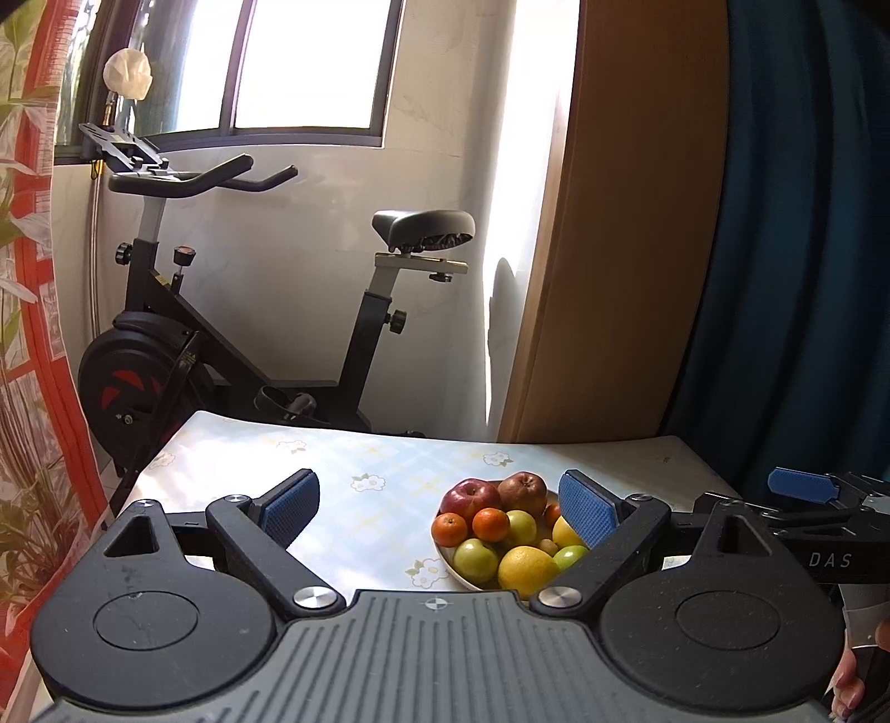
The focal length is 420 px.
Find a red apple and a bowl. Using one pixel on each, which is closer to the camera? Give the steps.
Red apple: at (470, 495), depth ~ 44.0 cm
Bowl: at (454, 570), depth ~ 38.2 cm
Comparison: 38.2 < 44.0
Closer to the camera: bowl
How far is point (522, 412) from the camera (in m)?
0.68
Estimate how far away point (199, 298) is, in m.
1.10
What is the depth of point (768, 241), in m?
0.53
